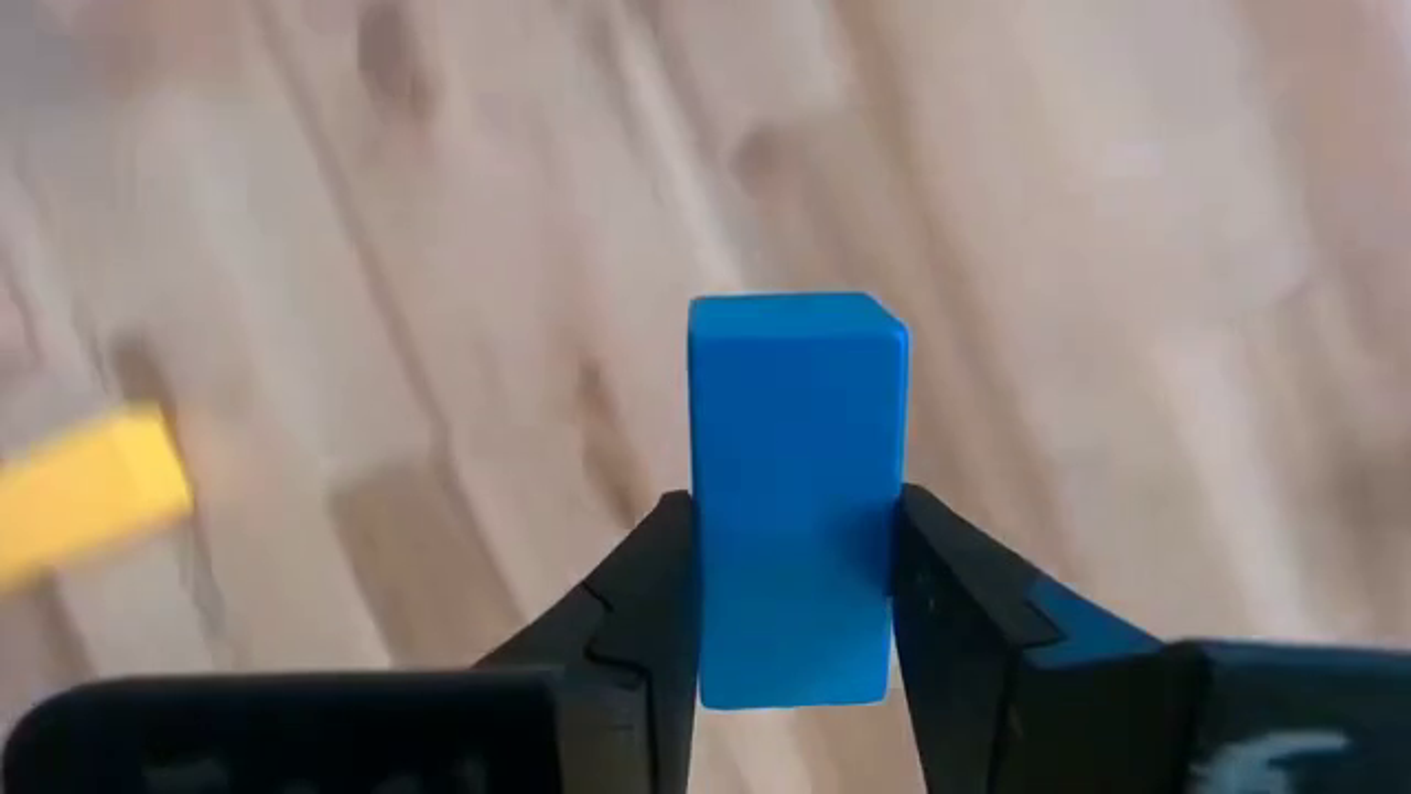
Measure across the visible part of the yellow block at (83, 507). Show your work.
Physical size ≈ 3.1 cm
Edges: (57, 439), (99, 548)
Apparent size = √((99 − 57)² + (548 − 439)²) = 117 px
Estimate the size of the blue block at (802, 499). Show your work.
Physical size ≈ 5.7 cm
Edges: (796, 296), (809, 704)
Apparent size = √((809 − 796)² + (704 − 296)²) = 408 px
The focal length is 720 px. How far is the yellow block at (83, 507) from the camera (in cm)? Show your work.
Distance from the camera = focal length × physical size ÷ apparent size = 720 × 3.1 ÷ 117 = 19.1 cm
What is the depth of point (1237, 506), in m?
0.178
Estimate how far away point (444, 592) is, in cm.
19.8
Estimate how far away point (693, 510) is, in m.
0.097
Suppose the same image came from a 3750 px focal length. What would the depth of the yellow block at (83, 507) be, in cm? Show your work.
Distance from the camera = focal length × physical size ÷ apparent size = 3750 × 3.1 ÷ 117 = 99.4 cm
